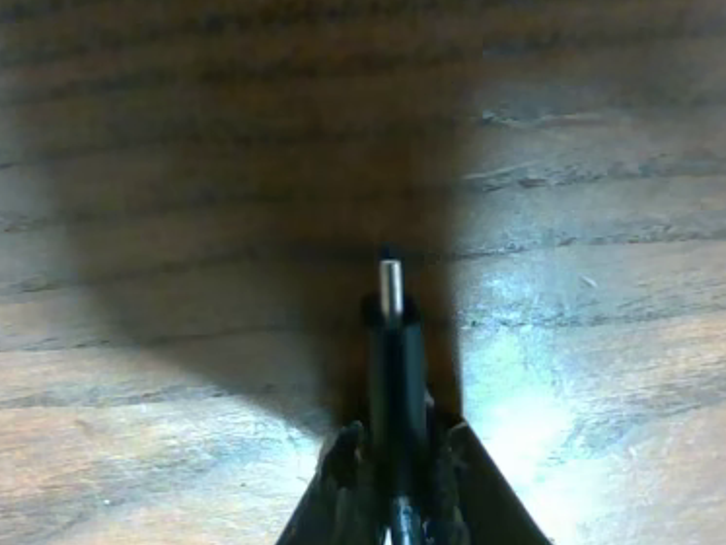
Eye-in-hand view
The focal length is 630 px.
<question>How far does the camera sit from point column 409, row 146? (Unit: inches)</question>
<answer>2.7 in</answer>
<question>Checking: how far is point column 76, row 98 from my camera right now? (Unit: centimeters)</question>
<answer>6.6 cm</answer>
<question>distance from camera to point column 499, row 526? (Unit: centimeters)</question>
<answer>6.5 cm</answer>
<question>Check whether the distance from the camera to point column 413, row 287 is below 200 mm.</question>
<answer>yes</answer>
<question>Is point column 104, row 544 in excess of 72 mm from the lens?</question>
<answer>yes</answer>
